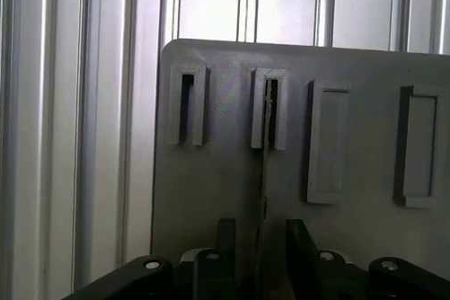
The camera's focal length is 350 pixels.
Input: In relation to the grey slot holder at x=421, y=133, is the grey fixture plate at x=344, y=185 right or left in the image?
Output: Left
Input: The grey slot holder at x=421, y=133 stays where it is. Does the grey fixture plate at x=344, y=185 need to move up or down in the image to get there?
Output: Up
